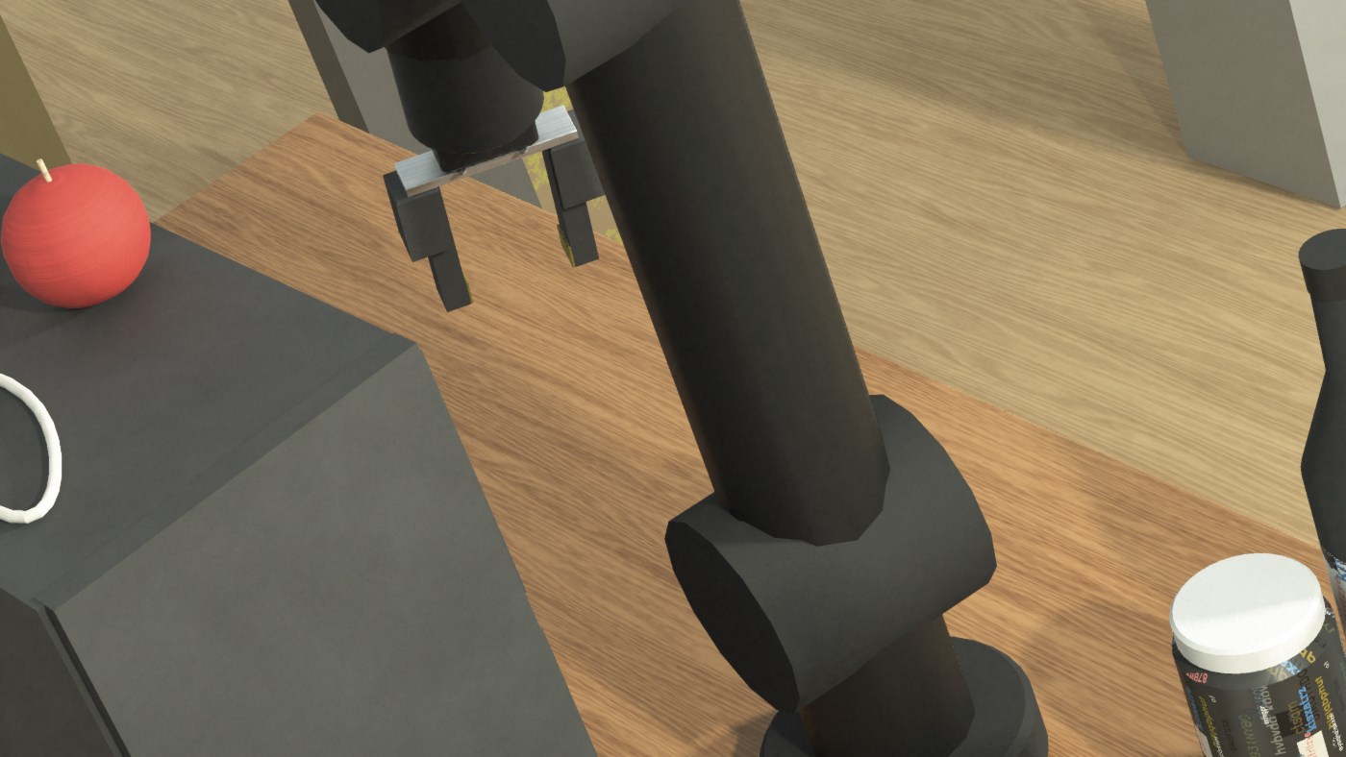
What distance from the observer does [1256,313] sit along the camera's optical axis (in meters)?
3.464

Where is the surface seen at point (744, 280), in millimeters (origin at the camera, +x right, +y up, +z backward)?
(32, 43, -1586)

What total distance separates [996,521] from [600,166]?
47.2 cm

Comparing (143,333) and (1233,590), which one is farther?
(1233,590)

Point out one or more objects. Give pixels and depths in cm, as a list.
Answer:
- jar (1260, 660): 159.1 cm

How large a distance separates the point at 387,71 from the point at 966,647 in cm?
163.5

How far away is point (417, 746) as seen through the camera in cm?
144.9

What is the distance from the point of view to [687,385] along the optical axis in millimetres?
1636

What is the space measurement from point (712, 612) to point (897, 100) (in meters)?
2.314

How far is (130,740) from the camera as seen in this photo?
135.8 centimetres

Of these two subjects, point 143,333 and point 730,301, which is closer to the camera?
point 143,333

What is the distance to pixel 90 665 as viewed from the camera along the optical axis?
133.7 cm

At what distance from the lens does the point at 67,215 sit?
1460 mm

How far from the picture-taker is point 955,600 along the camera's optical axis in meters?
1.728

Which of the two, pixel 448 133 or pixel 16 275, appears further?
pixel 448 133

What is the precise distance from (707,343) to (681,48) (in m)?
0.155

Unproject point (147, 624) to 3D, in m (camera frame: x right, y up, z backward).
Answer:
(-0.199, -0.093, -1.348)

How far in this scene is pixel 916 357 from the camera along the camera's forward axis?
3582 millimetres
